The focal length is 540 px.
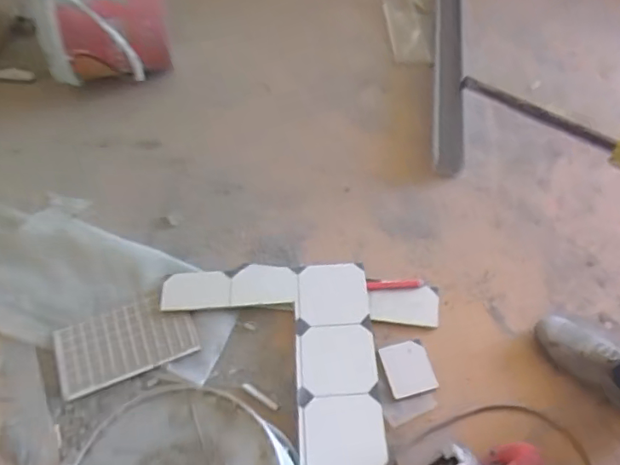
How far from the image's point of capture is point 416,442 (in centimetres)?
96.6

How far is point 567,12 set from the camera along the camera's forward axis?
147.1cm

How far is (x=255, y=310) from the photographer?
111.7cm

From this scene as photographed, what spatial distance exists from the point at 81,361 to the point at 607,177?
119.3 centimetres

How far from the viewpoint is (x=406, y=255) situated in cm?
114.9

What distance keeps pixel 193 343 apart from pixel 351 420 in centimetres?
34.4

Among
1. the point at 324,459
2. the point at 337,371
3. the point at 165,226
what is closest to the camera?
the point at 324,459

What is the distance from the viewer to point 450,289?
1.109 metres

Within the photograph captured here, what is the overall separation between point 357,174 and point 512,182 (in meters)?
0.355

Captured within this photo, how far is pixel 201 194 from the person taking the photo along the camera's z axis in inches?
52.19

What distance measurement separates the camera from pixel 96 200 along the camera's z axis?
1307 millimetres

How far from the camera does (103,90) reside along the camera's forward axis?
159.8 centimetres

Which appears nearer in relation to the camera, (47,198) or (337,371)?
(337,371)

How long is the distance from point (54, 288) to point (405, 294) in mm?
739

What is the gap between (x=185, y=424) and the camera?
65.3 cm

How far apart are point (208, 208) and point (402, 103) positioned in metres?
0.614

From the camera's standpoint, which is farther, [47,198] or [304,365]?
[47,198]

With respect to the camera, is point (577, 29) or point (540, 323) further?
point (577, 29)

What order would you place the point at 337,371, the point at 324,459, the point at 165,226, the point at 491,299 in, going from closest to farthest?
1. the point at 324,459
2. the point at 337,371
3. the point at 491,299
4. the point at 165,226

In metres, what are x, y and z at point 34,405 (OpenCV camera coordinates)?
(-0.527, 0.332, 1.050)

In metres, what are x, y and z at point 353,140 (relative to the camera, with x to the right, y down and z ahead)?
(0.119, -0.249, 1.475)

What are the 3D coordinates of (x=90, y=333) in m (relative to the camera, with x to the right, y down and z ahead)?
(-0.444, 0.204, 1.108)

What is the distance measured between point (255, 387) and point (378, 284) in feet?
1.051
